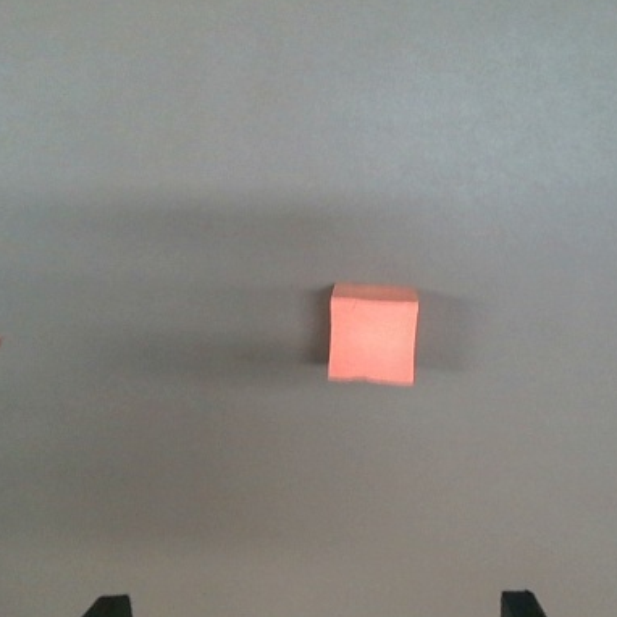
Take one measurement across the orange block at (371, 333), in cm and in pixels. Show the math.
True size: about 6.2 cm
Endpoints: (329, 331), (416, 337)
Size in the image = sqrt((416 - 329)^2 + (337 - 331)^2) = 87 px
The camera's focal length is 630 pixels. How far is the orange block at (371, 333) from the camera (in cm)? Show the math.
Distance from the camera = focal length * true size / size in the image = 630 * 6.2 / 87 = 44.9 cm
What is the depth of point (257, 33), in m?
0.440
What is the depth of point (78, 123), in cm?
46.5
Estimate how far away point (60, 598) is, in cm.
60.4
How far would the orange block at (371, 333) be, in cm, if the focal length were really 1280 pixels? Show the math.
Distance from the camera = focal length * true size / size in the image = 1280 * 6.2 / 87 = 91.2 cm
